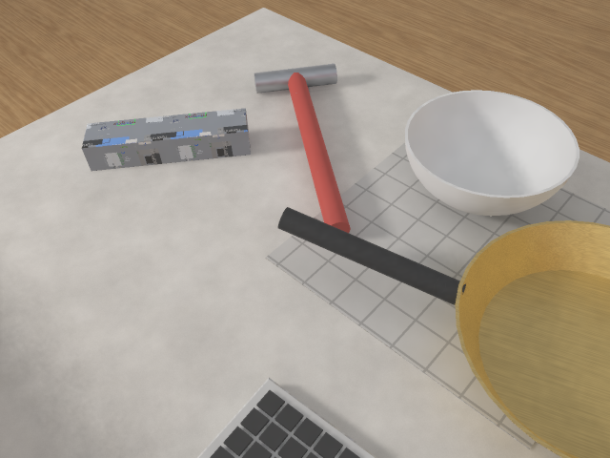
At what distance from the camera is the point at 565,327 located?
49.6cm

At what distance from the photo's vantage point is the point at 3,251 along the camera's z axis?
0.58 m

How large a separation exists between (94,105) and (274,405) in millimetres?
510

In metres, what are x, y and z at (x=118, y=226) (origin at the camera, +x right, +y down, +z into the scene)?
(-0.201, -0.003, 0.604)

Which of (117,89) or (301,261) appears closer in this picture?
(301,261)

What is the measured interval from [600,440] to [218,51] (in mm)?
694

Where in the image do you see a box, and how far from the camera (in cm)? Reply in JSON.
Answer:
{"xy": [166, 139], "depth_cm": 64.5}

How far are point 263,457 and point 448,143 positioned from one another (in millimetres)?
410

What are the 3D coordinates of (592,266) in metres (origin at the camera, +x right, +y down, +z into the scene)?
(0.274, 0.036, 0.533)

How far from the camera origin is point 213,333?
1.673 ft

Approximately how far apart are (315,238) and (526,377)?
213 millimetres

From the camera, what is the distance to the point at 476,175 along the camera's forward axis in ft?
2.08

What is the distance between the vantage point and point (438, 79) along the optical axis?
2.07m

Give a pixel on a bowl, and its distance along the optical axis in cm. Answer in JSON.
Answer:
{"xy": [490, 151], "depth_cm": 65.1}

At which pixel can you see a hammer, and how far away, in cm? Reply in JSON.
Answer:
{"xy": [311, 132], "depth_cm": 66.0}

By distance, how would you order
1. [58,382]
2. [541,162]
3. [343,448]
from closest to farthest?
[343,448] → [58,382] → [541,162]

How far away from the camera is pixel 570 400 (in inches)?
17.76

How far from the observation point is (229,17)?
243.9 cm

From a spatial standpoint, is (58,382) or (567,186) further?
(567,186)

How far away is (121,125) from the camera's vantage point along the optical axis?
0.66 m
